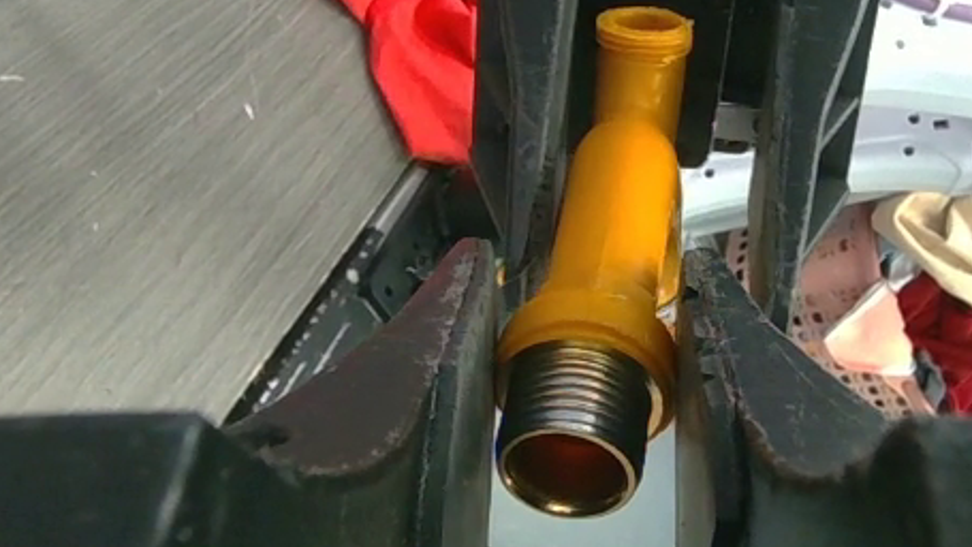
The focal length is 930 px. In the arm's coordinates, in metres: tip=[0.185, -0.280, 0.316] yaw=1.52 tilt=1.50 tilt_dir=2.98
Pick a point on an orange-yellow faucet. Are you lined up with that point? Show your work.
Orange-yellow faucet: pixel (588, 338)
Going straight down, the gripper lands at: (575, 268)
Gap right in the image ≈ -0.013 m
Gap up in the image ≈ -0.019 m
Image right, in the arm's axes = (cos(yaw), sin(yaw)) = (cos(1.52), sin(1.52)) = (0.051, 0.999)
Image up, in the arm's axes = (-sin(yaw), cos(yaw)) = (-0.999, 0.051)
Move = gap right * image right + gap up * image up = -0.013 * (0.051, 0.999) + (-0.019) * (-0.999, 0.051) = (0.018, -0.014) m
Goal = tip + move = (0.185, -0.280) + (0.018, -0.014) = (0.203, -0.294) m
Distance to move = sqrt(0.018^2 + (-0.014)^2) = 0.023 m
Lined up (within 0.02 m)? 0.023 >= 0.02, so no
